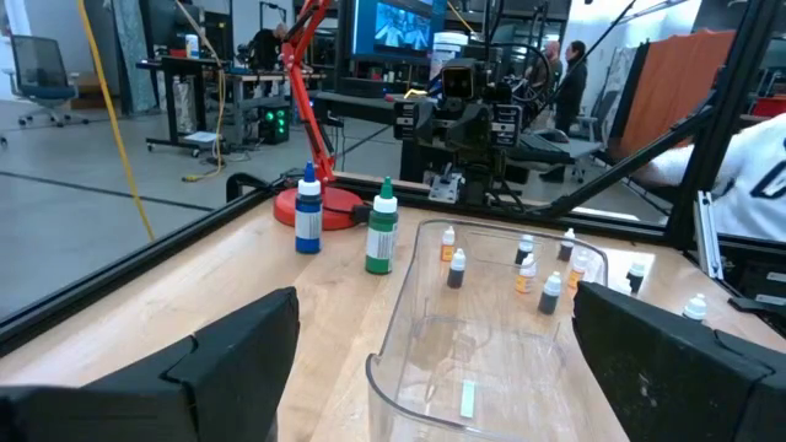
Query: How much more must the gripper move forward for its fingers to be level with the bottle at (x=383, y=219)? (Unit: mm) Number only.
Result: 342
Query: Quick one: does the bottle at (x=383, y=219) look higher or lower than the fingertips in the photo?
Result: higher
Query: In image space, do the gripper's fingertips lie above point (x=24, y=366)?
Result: yes
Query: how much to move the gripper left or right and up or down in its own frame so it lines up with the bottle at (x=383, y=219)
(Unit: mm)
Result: left: 26, then down: 96
